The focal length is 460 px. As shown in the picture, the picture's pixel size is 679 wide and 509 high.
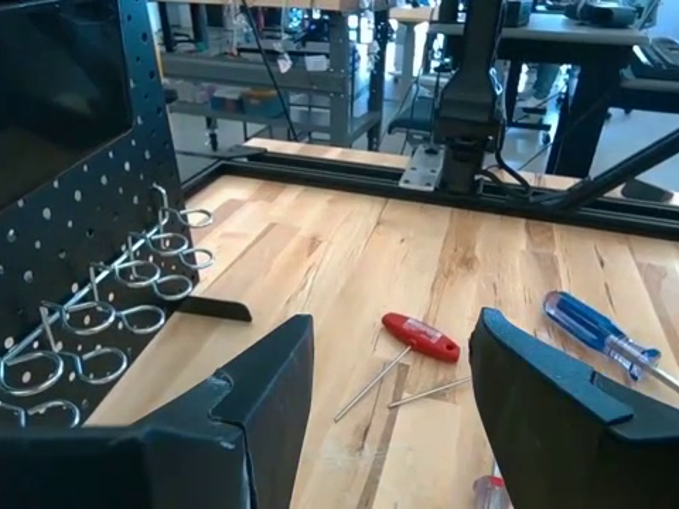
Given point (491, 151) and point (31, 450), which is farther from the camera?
point (491, 151)

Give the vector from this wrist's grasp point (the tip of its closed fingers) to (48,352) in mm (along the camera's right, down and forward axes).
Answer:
(-169, 33, 139)

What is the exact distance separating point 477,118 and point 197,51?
240.2 cm

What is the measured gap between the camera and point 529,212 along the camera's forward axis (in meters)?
0.616

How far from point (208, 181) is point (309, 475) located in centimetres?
50.9

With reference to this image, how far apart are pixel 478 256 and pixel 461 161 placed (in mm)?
159

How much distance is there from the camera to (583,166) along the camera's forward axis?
1070mm

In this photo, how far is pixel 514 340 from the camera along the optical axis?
8.8cm

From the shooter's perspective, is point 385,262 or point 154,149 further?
point 385,262

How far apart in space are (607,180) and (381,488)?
0.490 meters

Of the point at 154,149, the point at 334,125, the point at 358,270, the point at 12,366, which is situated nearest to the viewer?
the point at 12,366

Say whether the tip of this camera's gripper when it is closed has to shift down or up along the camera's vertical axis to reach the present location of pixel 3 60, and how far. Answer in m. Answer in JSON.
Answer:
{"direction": "up", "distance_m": 0.107}

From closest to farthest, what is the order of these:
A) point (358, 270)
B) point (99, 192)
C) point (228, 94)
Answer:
point (99, 192), point (358, 270), point (228, 94)

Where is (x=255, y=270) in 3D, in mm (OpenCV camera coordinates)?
(-91, 18, 502)

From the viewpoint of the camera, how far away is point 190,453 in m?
0.044

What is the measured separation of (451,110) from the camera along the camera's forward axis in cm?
57.6

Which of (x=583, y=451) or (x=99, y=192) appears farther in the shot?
(x=99, y=192)

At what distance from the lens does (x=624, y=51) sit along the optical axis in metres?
0.918

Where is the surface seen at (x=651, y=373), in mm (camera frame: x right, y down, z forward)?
(255, 98, 363)

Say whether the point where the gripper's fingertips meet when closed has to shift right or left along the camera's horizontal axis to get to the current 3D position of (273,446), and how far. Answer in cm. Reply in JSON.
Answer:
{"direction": "left", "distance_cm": 2.3}

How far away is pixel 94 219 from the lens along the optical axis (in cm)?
29.3

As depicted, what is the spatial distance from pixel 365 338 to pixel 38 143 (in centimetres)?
28.3

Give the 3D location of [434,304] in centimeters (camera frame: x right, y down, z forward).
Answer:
(9.6, 5.0, 45.7)

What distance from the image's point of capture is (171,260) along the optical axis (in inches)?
14.67

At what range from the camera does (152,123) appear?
0.340 meters

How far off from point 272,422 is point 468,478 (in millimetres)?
273

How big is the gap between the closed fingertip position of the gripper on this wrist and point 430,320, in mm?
337
